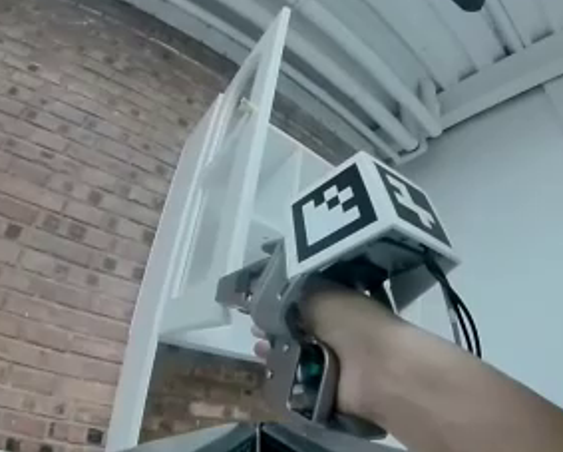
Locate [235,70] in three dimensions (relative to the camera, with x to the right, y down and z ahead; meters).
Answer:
(-0.207, -0.749, 1.390)

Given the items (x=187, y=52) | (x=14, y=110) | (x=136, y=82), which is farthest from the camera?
(x=187, y=52)

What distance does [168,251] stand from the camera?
0.597m

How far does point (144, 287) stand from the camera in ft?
2.322

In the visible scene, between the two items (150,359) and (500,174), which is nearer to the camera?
(150,359)

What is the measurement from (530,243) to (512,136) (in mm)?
640

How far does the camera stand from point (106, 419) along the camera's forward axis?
60.4 cm

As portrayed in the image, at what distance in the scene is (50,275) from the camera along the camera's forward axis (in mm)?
647

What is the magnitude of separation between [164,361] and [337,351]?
0.768m

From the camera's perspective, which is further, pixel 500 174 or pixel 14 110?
pixel 500 174

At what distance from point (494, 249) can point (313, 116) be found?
115.7 centimetres

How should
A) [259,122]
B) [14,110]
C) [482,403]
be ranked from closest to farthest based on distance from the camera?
[482,403] → [259,122] → [14,110]

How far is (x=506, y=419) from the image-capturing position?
10.0 centimetres

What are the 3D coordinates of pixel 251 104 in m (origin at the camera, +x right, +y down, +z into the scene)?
(-0.042, -0.181, 0.441)

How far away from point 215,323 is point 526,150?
180.3cm

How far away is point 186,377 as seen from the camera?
2.557 ft

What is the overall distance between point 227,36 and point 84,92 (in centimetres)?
69.6

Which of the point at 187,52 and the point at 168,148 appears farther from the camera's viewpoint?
the point at 187,52

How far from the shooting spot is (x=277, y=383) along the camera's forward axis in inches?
6.57

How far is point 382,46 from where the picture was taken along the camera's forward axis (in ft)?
5.340

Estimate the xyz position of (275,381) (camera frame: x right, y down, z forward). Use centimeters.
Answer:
(-0.3, 9.5, 16.9)

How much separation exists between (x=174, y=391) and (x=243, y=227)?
0.681 metres

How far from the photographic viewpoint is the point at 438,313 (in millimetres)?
1376
